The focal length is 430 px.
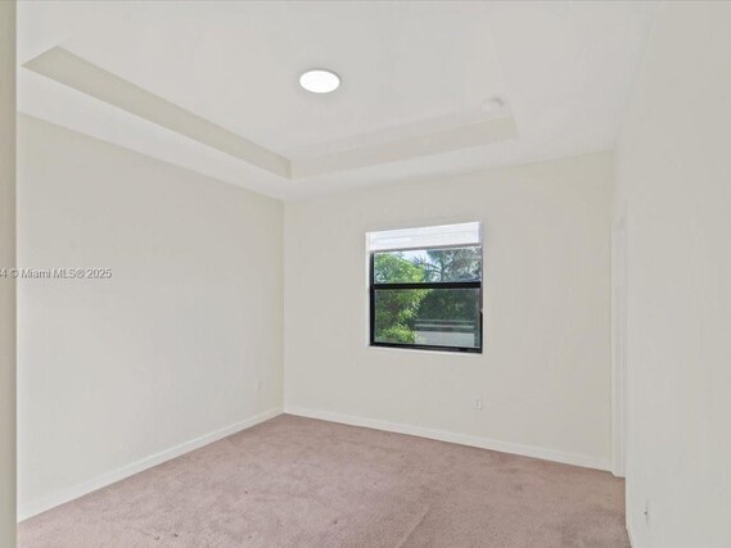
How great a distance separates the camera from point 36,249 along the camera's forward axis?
2.63 metres

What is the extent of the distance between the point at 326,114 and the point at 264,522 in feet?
8.83

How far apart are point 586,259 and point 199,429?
3.53 metres

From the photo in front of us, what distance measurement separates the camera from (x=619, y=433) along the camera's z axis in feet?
10.3

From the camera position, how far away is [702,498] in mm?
1098

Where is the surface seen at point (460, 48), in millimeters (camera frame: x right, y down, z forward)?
(498, -1186, 2264)

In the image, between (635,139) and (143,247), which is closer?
(635,139)

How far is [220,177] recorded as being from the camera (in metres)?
3.94

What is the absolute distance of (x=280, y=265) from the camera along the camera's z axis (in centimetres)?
481

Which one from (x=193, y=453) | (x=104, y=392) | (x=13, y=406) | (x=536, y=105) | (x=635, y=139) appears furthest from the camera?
(x=193, y=453)

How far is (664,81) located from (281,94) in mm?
2054

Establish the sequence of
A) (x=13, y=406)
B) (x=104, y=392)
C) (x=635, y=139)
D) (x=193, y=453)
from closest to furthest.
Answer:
(x=13, y=406) → (x=635, y=139) → (x=104, y=392) → (x=193, y=453)

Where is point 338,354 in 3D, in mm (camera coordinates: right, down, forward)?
(-285, 851, 4519)

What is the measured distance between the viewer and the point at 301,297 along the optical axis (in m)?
4.74

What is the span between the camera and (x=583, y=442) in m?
3.36

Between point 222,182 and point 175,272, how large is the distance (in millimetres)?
1002

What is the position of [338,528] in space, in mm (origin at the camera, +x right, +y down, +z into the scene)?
(-156, 1467, 2478)

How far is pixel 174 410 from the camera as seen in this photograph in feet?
11.6

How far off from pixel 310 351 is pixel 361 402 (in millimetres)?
795

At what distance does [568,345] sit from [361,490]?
1.94 meters

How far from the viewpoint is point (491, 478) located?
313 centimetres

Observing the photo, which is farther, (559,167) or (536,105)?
(559,167)

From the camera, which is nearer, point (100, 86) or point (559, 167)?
point (100, 86)
